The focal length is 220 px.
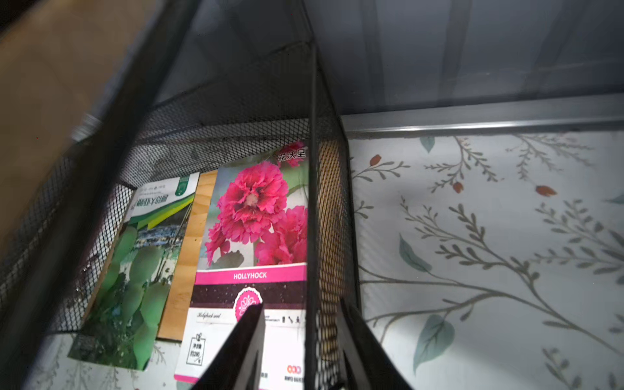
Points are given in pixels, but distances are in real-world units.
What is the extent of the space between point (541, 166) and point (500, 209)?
3.7 centimetres

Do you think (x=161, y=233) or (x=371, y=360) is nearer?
(x=371, y=360)

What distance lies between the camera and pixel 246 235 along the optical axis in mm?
184

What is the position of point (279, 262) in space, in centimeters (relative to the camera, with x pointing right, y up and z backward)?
(-1.7, -5.0, -16.5)

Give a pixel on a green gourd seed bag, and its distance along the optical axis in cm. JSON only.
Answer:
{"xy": [135, 263], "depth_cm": 22.5}

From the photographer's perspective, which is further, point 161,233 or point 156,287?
point 161,233

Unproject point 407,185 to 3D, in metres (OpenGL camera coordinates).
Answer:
(0.081, 0.004, -0.167)

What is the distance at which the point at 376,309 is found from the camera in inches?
5.59

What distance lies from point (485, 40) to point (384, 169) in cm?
11.0

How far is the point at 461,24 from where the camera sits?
0.157 metres

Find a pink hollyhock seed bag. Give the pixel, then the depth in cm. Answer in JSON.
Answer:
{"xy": [250, 219], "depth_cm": 18.8}

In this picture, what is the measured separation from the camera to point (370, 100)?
0.726ft

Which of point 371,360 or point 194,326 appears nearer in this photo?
point 371,360

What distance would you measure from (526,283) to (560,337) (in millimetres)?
24

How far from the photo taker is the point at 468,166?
0.156 metres

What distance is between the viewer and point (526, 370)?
10.7 centimetres

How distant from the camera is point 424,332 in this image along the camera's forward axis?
0.420ft

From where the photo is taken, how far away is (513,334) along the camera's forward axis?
4.48 inches

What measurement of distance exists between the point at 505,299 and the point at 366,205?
0.304 feet
